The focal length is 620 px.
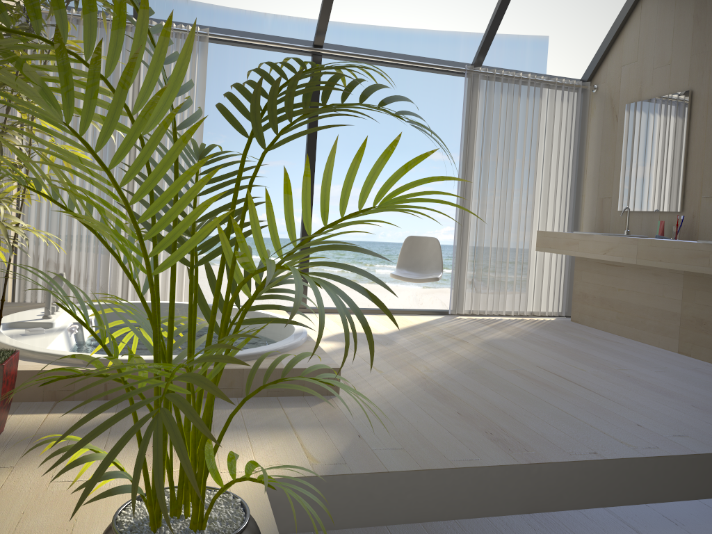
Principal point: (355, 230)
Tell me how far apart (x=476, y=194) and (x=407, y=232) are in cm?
1032

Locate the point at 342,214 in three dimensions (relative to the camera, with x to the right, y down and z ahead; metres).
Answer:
(-0.02, -0.03, 1.08)

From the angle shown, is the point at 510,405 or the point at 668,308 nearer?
the point at 510,405

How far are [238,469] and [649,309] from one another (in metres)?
3.62

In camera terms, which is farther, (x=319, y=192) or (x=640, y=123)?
(x=319, y=192)

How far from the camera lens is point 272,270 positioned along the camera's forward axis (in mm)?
820

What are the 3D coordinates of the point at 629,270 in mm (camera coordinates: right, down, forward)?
(2097, 307, 4718)

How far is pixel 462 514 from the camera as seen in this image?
2.03 m

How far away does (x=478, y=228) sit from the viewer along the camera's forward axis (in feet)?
17.2

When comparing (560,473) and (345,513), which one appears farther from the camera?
(560,473)

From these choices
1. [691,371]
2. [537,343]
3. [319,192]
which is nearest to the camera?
[691,371]

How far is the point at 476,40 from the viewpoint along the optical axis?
50.4 feet

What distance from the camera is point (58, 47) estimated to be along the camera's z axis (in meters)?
0.72

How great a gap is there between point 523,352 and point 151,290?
3.29 m

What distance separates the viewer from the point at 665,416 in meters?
2.75

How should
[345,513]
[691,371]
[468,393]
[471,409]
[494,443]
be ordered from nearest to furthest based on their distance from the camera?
1. [345,513]
2. [494,443]
3. [471,409]
4. [468,393]
5. [691,371]

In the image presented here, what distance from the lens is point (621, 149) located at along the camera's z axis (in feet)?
16.7

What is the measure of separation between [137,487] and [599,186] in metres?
5.18

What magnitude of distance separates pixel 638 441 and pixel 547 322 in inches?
114

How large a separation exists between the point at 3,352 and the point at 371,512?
1.33 meters

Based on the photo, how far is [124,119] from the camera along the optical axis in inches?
172

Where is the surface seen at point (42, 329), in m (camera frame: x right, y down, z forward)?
(-1.54, 0.49, 3.03)

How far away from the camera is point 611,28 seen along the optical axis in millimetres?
5205
